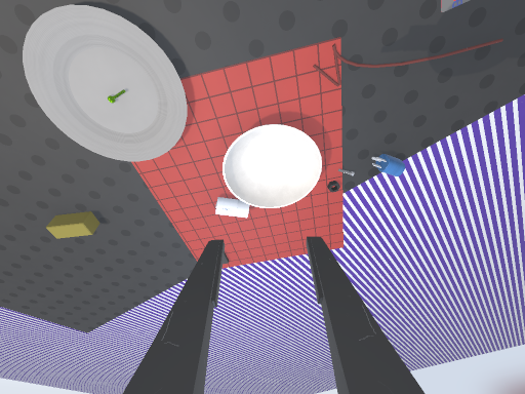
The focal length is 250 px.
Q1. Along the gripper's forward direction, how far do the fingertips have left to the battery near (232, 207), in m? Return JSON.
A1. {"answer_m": 0.266}

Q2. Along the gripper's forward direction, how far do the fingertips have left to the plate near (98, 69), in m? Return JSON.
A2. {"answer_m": 0.284}

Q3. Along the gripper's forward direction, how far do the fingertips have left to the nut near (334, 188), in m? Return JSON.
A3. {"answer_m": 0.296}

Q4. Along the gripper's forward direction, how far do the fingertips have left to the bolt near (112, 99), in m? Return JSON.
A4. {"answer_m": 0.278}

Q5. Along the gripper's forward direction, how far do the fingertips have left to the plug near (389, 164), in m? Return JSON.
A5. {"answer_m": 0.270}

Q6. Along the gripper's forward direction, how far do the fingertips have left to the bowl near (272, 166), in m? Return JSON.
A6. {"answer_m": 0.292}

